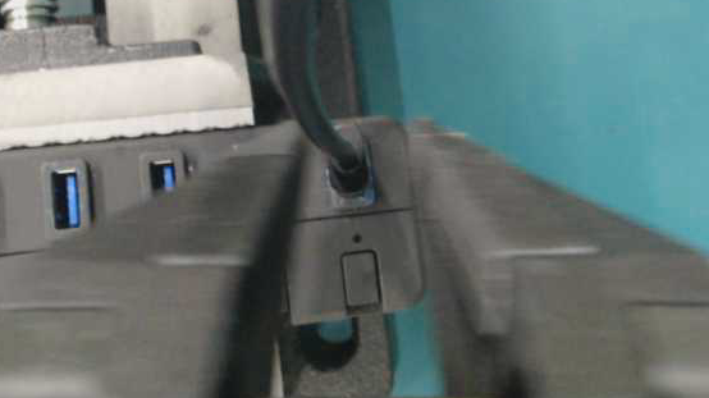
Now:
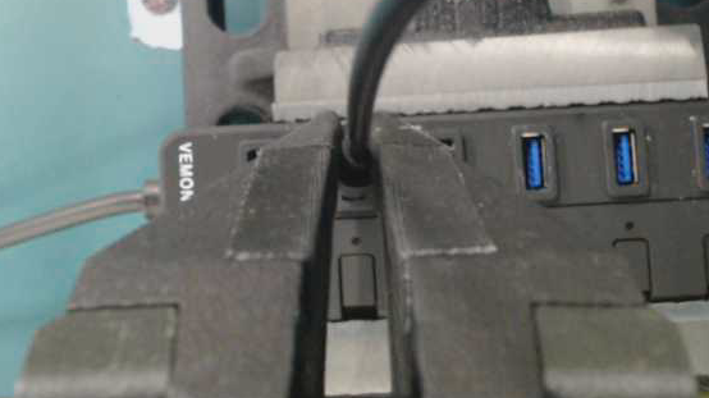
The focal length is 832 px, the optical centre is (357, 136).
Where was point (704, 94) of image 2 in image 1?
[250, 121]
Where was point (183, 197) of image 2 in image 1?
out of view
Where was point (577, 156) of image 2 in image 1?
[116, 191]
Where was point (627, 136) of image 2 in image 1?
[171, 167]
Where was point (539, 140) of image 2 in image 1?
[75, 176]
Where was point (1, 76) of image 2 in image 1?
out of view
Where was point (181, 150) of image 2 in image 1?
out of view
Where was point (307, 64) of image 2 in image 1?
out of view
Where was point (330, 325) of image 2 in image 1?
out of view
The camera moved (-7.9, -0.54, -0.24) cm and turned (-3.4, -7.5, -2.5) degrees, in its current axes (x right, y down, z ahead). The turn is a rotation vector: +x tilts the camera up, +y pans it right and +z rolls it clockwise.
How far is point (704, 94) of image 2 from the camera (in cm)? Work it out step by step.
Same point in image 1: (250, 121)
Lens distortion: small
With the camera's turn undone = (250, 121) rotated by (3.4, 7.5, 2.5) degrees = (361, 70)
Parallax in x = 361 − 704 = -343 px
Pixels from centre = 361 − 357 = 4 px
Depth = (focal length × move right − pixels from centre × move ahead) ÷ parallax = (832 × (-7.9) − 4 × (-0.24)) ÷ (-343) = (-6572.8 − (-0.96)) ÷ (-343) = -6571.84 ÷ (-343) = 19.2 cm
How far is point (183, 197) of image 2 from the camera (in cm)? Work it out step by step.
Same point in image 1: out of view, so can't triangulate
Depth by eye ≈ 18.9 cm
